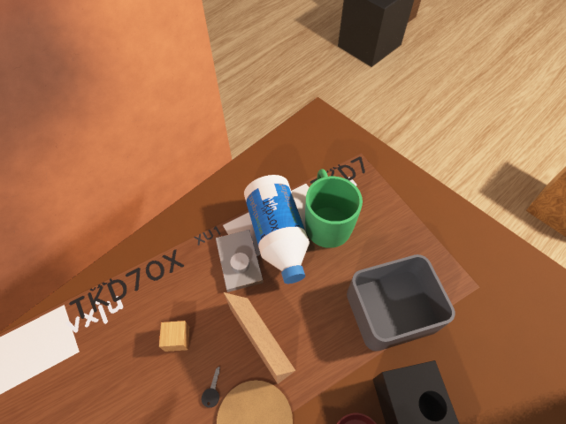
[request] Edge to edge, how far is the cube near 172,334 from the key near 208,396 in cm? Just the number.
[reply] 4.5
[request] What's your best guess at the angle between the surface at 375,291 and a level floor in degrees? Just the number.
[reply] 0
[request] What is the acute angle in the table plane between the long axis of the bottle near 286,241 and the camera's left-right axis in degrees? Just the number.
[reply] 74
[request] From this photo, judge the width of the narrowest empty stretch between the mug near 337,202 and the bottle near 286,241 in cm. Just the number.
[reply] 0.6
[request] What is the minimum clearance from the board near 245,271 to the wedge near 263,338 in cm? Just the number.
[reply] 1.6
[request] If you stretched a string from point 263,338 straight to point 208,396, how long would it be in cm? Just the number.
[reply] 9.9
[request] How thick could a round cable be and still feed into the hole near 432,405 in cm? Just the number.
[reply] 3.1
